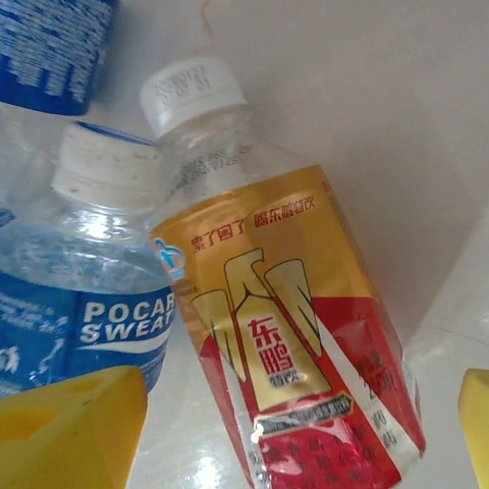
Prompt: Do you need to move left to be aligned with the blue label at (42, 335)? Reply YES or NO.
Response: YES.

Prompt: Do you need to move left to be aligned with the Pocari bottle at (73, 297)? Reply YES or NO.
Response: YES.

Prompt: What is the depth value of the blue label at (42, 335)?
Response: Depth: 0.111 m.

